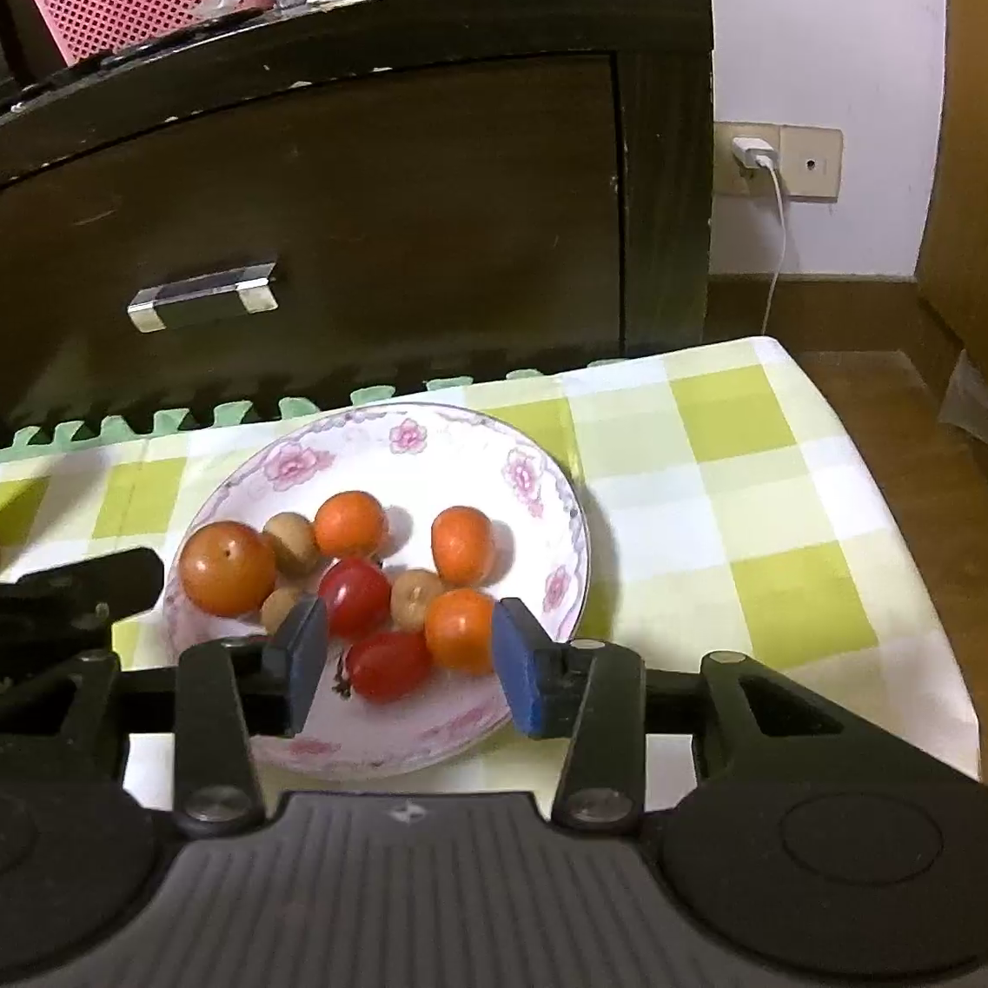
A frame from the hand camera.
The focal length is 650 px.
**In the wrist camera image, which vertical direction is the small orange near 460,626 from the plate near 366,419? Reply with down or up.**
down

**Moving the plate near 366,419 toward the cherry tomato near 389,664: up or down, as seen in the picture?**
down

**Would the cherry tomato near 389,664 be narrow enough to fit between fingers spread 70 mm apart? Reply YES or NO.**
YES

